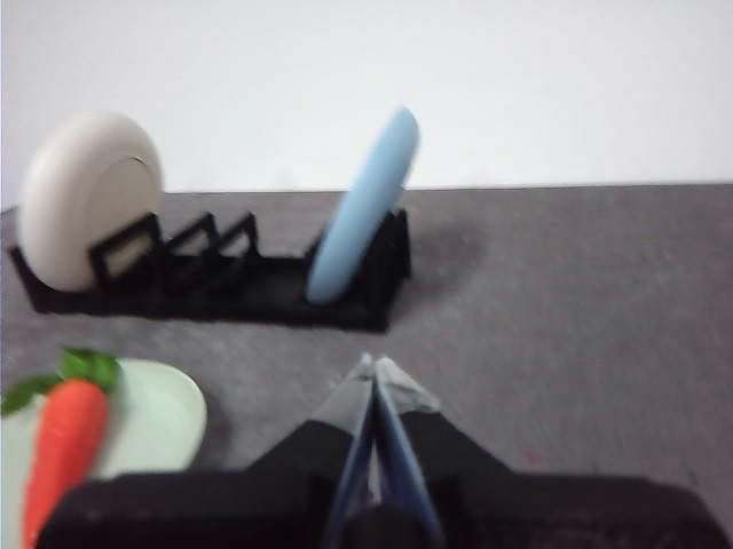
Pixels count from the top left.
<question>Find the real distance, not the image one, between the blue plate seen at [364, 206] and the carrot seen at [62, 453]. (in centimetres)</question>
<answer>I get 26.0 cm.</answer>
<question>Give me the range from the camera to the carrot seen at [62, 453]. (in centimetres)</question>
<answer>It's roughly 32.7 cm from the lens.</answer>
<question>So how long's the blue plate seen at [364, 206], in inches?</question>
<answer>close to 7.0 in</answer>
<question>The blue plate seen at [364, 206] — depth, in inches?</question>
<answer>15.5 in or so.</answer>
